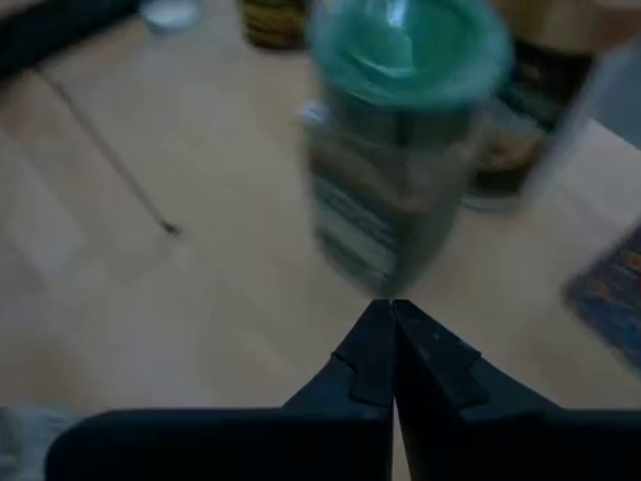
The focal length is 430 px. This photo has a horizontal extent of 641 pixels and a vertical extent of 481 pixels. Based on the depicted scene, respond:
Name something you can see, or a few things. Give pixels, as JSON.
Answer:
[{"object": "green-topped jar", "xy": [406, 134]}]

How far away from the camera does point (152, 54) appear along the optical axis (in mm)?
259

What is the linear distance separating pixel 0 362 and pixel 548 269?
14.60 inches

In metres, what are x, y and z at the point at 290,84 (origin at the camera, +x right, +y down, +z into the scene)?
(-0.016, -0.087, 0.245)

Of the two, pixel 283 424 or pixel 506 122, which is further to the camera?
pixel 506 122

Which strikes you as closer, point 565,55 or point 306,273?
point 565,55

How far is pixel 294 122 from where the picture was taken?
0.232 m

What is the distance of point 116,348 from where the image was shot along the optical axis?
328mm

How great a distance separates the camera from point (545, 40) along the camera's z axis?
11.9 cm

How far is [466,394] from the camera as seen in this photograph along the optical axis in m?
0.060

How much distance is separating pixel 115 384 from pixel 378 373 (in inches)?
11.96

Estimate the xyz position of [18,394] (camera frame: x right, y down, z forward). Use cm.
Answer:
(-21.3, 10.9, 31.7)

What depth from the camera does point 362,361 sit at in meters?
0.071

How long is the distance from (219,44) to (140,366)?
22.7 cm

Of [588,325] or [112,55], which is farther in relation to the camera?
[112,55]

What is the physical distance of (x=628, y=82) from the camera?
143.5 centimetres

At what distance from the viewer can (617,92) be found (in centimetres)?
141.5

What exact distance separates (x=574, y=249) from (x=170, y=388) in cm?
27.2
